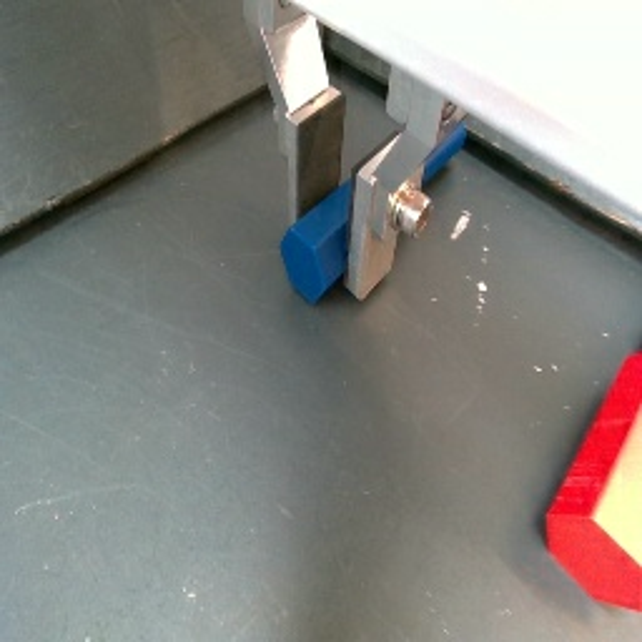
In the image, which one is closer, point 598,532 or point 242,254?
point 598,532

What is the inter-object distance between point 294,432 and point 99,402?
62 mm

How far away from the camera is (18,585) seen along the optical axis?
0.319 ft

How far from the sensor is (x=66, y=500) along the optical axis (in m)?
0.11

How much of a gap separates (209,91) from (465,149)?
0.13 meters

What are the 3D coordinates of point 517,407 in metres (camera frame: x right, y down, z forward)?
(0.066, 0.020, 0.125)

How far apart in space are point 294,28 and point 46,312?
0.11m

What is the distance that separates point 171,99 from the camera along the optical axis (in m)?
0.18

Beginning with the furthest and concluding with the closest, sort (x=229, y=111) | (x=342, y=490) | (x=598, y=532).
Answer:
(x=229, y=111) > (x=342, y=490) > (x=598, y=532)

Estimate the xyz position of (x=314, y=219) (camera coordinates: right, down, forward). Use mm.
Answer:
(0, -29, 148)

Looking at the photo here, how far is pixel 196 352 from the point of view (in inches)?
5.23

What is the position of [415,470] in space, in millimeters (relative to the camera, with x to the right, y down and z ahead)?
(30, 32, 114)

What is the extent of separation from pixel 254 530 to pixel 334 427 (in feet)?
0.11

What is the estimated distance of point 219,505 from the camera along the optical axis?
10.8 cm

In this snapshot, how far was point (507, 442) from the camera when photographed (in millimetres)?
119

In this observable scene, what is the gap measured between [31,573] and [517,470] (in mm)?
133

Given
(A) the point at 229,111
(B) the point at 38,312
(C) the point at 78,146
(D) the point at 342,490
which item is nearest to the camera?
(D) the point at 342,490

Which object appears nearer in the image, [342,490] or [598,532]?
[598,532]

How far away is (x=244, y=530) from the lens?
10.5 centimetres

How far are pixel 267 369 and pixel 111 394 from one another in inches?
1.95

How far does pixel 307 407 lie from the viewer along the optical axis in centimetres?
12.4

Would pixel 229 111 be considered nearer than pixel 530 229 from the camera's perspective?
No

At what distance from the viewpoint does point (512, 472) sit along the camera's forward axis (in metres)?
0.11
